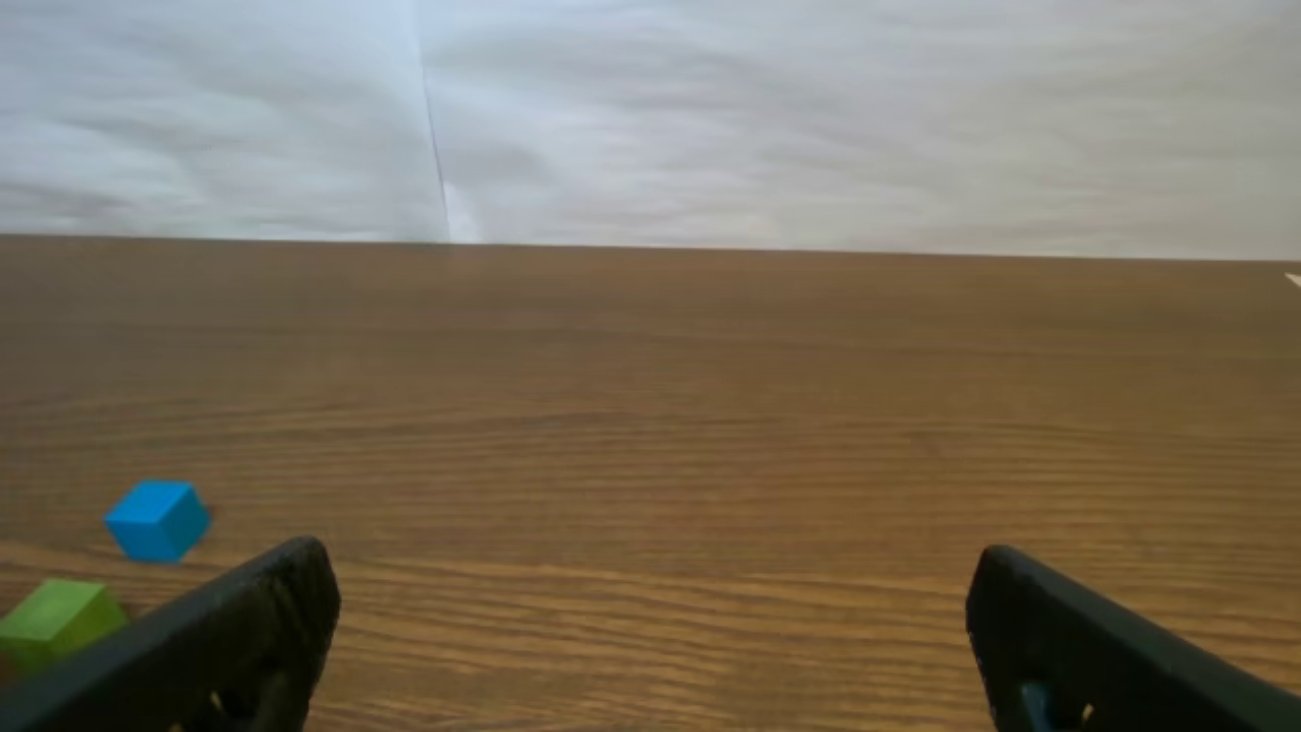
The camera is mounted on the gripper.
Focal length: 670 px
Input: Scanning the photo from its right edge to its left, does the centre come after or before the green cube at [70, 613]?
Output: before
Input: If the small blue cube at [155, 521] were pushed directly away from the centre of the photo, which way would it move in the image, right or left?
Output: left
